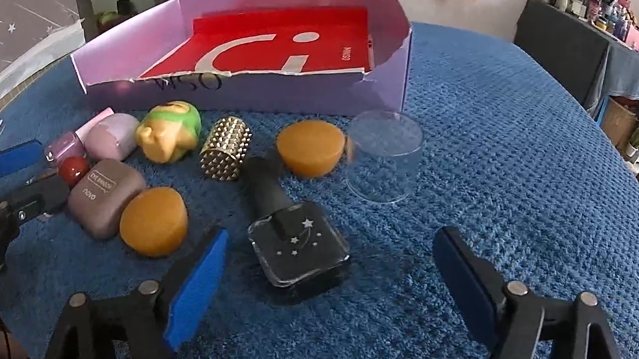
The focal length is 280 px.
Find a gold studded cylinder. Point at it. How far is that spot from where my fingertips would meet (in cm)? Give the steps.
Where the fingertips would meet: at (334, 230), depth ≈ 12.9 cm
Gold studded cylinder: at (226, 145), depth ≈ 14.5 cm
Forward = object depth - fingertip depth = 14.5 - 12.9 = 1.6 cm
Right of the fingertips ≈ -5.7 cm
Down from the fingertips ≈ -4.0 cm
Distance = √(forward² + right² + down²) = √(1.6² + (-5.7)² + (-4.0)²) = 7.1 cm
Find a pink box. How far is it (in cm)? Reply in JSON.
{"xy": [113, 66], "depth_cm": 24.6}
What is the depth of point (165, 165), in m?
0.16
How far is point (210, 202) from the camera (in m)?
0.14
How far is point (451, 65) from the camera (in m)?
0.29
